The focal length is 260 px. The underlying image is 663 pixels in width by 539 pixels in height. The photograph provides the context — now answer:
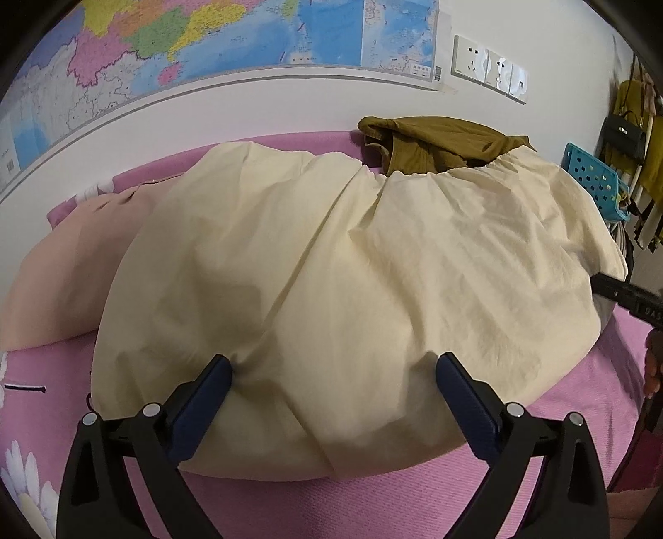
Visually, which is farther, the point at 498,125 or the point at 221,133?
the point at 498,125

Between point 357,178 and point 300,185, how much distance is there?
0.182 feet

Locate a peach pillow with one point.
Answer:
(71,265)

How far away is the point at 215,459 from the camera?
0.275 ft

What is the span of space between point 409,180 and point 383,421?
19.3 centimetres

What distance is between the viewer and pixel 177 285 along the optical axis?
0.380 feet

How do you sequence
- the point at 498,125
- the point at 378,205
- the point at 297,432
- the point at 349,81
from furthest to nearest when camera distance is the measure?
1. the point at 498,125
2. the point at 349,81
3. the point at 378,205
4. the point at 297,432

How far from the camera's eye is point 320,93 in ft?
0.968

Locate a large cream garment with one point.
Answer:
[352,270]

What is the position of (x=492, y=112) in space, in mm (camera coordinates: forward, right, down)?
(359, 336, -357)

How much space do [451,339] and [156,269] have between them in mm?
162

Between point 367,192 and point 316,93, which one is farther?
point 316,93

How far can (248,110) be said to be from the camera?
28.4 cm

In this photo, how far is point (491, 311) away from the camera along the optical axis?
123 millimetres

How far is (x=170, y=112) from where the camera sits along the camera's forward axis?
240mm

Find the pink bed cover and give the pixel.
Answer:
(373, 498)

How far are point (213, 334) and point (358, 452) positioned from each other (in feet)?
0.277

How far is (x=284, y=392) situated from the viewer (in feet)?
0.317

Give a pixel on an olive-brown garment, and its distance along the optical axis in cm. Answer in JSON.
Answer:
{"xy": [439, 141], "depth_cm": 28.4}

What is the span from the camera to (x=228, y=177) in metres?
0.155

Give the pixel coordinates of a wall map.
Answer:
(207,46)

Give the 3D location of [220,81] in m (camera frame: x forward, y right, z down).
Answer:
(0.238, -0.150, -0.272)
